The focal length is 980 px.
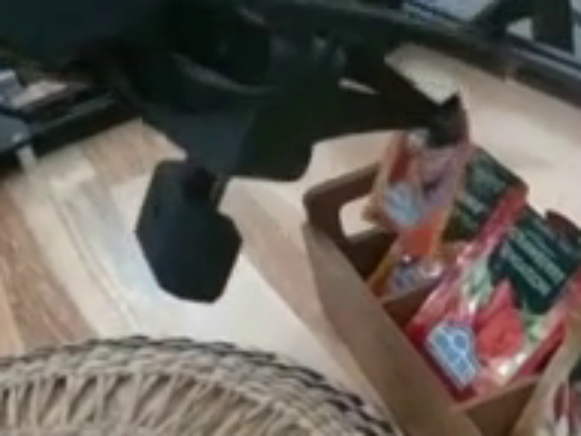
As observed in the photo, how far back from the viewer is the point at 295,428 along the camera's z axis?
0.404 metres

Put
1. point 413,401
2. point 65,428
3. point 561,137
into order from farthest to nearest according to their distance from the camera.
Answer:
point 561,137 > point 65,428 > point 413,401

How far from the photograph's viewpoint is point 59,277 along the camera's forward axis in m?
0.577

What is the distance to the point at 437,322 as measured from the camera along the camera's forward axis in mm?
384

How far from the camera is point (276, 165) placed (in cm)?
33.4

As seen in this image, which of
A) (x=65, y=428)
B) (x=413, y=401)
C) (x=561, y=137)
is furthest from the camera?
(x=561, y=137)

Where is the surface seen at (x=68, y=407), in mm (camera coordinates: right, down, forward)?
(-106, 90, 455)

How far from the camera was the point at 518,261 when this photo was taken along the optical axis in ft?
1.196

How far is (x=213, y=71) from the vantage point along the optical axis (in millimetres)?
316

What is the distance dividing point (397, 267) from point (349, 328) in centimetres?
3.8

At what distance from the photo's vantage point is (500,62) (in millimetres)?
676

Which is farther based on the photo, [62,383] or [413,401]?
[62,383]

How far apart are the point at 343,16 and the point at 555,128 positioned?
1.049 feet

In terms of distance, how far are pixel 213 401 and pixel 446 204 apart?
13.4 centimetres

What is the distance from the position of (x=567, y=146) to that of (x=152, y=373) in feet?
0.899

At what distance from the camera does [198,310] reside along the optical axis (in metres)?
0.509

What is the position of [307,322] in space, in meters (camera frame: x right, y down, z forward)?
(0.008, 0.052, 0.480)

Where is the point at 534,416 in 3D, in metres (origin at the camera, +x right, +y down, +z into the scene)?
(0.080, 0.066, 0.323)

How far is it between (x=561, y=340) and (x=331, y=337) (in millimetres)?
150

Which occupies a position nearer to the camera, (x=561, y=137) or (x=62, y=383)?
(x=62, y=383)

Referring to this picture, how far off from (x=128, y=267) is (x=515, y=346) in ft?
0.918

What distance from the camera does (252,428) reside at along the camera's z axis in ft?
1.344
